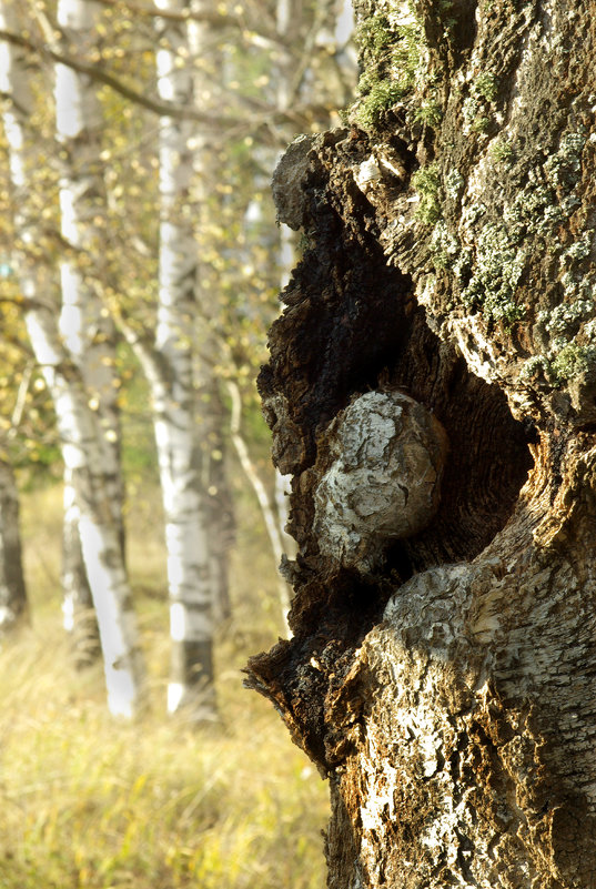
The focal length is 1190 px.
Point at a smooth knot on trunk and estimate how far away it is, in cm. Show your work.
Position in the image: (376, 476)
Edge pixels: (345, 565), (405, 396)
Apparent size = √((405 - 345)² + (565 - 396)²) = 179 px
Physical size ≈ 14.8 cm
Distance from the camera = focal length · physical size / apparent size = 1190 · 14.8 / 179 = 98.4 cm
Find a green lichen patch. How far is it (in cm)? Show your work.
Position in the image: (427, 193)
Edge pixels: (426, 167), (430, 224)
Apparent size = √((430 - 426)² + (224 - 167)²) = 57 px
Physical size ≈ 4.5 cm
Distance from the camera = focal length · physical size / apparent size = 1190 · 4.5 / 57 = 93.9 cm
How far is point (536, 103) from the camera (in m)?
0.867
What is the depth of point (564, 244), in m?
0.868
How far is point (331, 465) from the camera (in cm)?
99.9
